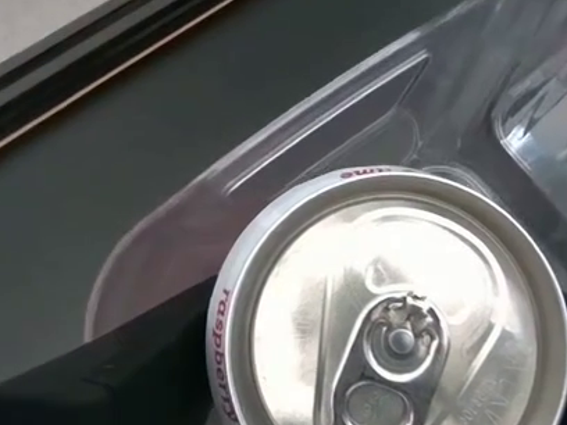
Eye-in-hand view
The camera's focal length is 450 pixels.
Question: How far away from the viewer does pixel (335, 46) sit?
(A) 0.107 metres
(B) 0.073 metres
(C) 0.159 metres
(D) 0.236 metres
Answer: D

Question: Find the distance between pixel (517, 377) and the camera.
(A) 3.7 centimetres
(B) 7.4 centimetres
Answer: B

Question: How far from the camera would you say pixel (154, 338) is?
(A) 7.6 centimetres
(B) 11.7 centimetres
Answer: A

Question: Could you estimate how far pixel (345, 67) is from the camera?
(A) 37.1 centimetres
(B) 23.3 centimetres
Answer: B

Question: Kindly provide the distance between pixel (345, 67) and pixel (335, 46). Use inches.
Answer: 0.5 inches

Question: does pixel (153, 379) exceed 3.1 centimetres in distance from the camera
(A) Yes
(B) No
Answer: A

